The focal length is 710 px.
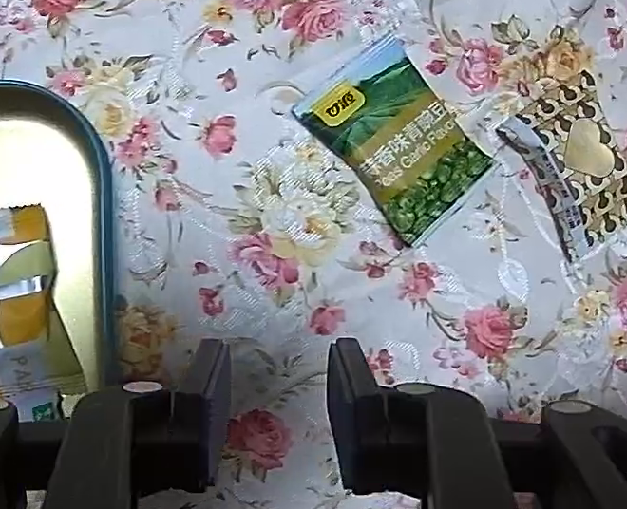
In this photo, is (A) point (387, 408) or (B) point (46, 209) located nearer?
(A) point (387, 408)

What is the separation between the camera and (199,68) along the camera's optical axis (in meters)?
0.28

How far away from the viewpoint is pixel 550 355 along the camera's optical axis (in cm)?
29.8

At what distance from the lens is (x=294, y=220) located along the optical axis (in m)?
0.28

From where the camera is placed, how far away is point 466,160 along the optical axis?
0.29 metres

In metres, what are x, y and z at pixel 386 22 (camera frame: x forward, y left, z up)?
(0.291, -0.032, 0.099)

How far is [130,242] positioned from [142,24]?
0.292 feet

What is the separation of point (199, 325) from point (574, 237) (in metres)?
0.16

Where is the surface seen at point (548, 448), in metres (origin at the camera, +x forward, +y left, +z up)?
(0.095, -0.033, -0.028)

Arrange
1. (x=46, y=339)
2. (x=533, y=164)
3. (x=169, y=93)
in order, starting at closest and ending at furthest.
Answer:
(x=46, y=339)
(x=169, y=93)
(x=533, y=164)

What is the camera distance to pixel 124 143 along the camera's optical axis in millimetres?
270

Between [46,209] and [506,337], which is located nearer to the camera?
[46,209]

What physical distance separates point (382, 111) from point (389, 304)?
78mm

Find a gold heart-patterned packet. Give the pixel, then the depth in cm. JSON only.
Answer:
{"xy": [579, 154], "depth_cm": 28.6}

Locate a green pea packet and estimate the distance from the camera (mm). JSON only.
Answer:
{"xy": [390, 143], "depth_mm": 277}

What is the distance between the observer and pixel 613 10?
31.3 centimetres

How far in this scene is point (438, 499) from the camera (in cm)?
7.6

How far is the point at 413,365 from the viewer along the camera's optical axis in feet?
0.94

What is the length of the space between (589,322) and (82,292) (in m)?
0.22
